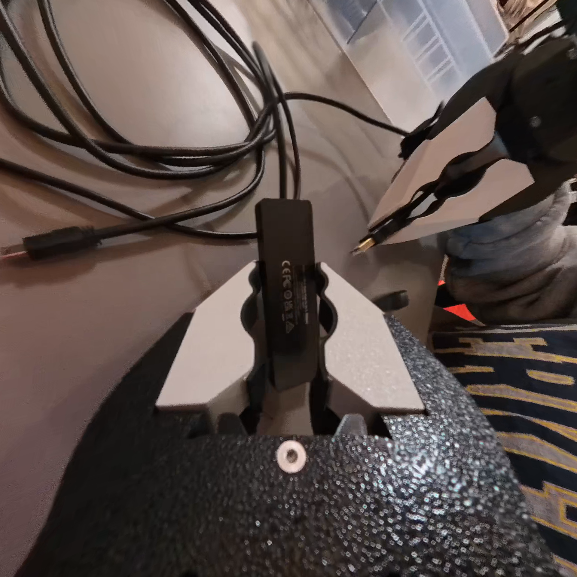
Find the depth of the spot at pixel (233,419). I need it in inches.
It's roughly 2.3 inches from the lens.
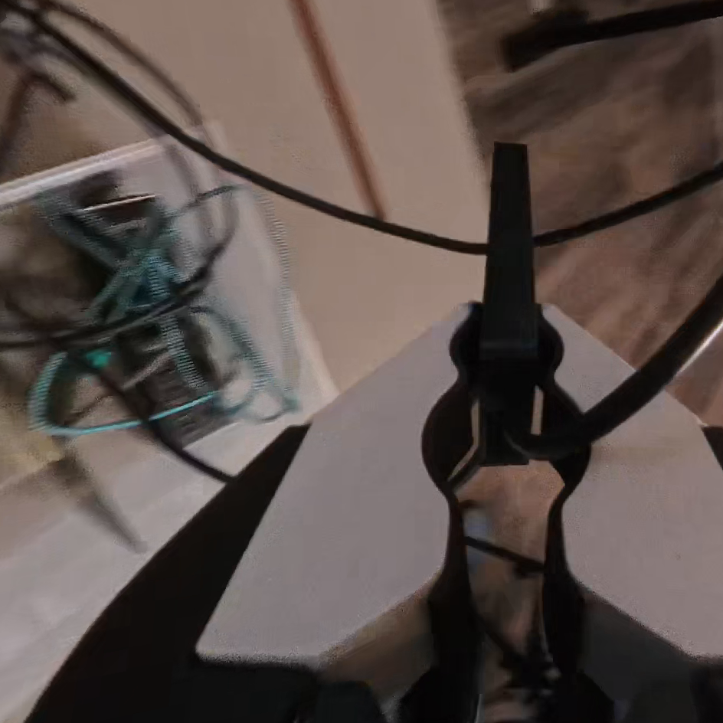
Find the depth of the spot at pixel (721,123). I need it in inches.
It's roughly 127.8 inches from the lens.
